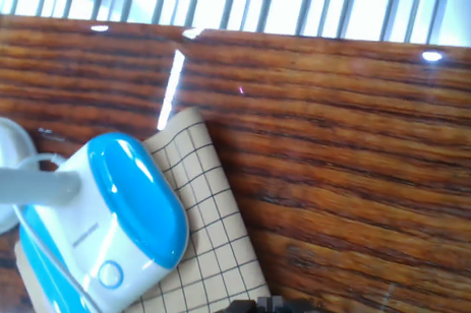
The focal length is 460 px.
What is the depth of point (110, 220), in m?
0.436
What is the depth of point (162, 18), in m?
0.482
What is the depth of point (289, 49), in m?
0.435
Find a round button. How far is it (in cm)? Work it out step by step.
Location: (110, 273)
Opposite edges: (110, 261), (110, 288)
Apparent size = 288 - 261 = 27 px
Actual size ≈ 2.5 cm
Distance from the camera = focal length * actual size / apparent size = 460 * 2.5 / 27 = 42.6 cm
